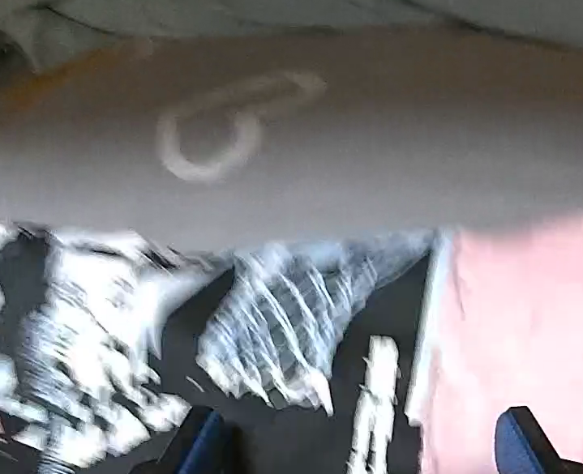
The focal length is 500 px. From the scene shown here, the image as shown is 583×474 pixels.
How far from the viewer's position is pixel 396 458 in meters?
0.128

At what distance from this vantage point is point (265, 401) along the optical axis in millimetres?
151

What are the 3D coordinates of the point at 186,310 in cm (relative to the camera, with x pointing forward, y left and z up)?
(18.2, 3.9, -2.7)

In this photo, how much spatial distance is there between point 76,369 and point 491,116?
26.2 centimetres

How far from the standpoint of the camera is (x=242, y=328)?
0.559ft

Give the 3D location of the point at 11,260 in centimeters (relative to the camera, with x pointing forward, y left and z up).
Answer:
(22.7, 14.5, -0.9)

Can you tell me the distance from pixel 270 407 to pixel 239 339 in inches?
1.13

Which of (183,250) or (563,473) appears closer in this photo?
(563,473)

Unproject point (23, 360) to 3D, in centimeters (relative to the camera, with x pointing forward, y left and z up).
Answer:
(18.9, 11.8, -5.0)

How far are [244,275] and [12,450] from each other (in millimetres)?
117

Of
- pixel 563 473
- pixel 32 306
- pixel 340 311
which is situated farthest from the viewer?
pixel 32 306

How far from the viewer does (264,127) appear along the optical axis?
32.3cm

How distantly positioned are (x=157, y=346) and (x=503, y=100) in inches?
9.97

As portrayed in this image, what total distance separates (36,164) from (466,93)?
0.323 metres

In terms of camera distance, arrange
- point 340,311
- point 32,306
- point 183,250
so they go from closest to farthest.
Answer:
point 340,311, point 32,306, point 183,250

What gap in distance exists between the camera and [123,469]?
0.149 meters

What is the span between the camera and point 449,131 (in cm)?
27.4

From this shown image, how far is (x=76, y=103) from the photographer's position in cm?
43.4

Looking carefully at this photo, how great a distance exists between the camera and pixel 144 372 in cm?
17.1

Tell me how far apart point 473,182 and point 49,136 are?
0.345 meters

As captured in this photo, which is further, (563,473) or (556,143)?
(556,143)

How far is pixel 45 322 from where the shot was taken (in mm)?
199

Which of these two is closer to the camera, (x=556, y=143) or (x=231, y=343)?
(x=231, y=343)
